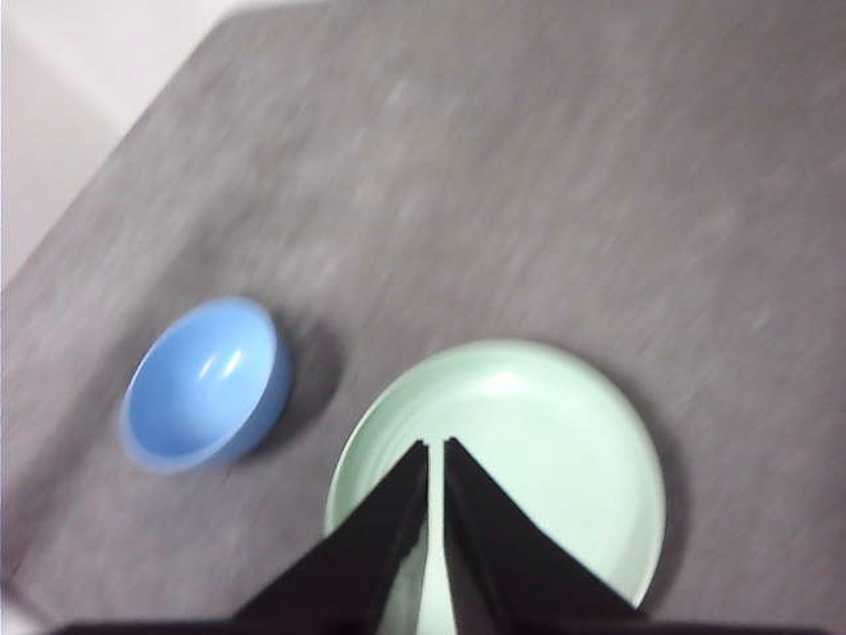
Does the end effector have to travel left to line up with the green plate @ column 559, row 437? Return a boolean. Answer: False
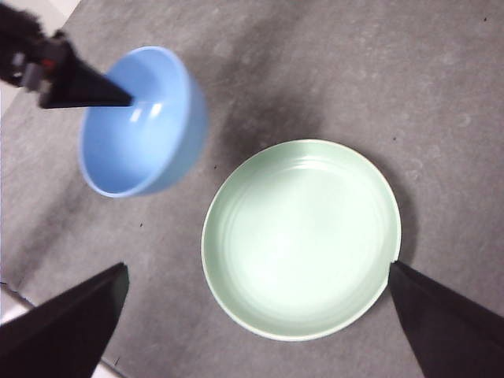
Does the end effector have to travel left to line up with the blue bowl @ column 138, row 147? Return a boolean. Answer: True
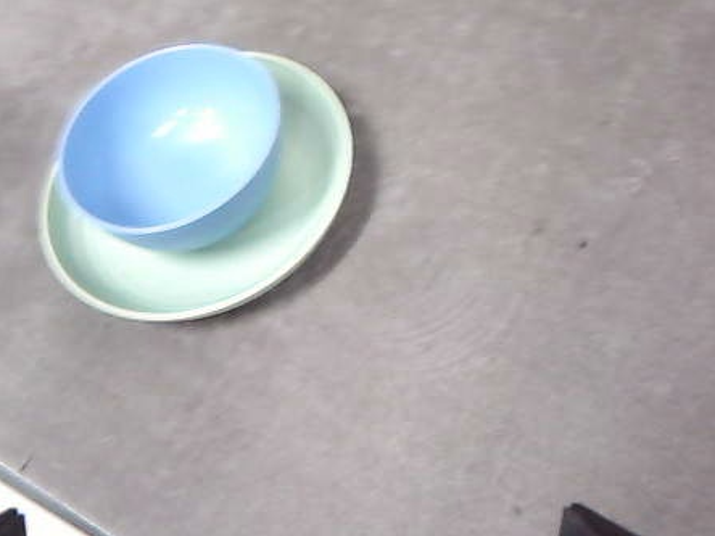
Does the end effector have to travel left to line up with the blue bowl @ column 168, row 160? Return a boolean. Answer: True
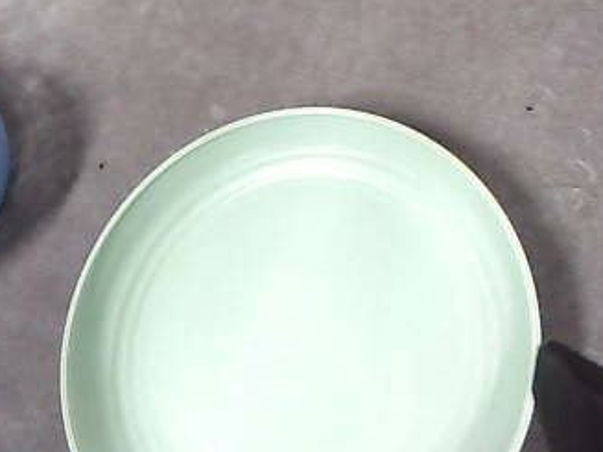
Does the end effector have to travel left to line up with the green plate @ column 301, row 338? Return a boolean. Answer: False
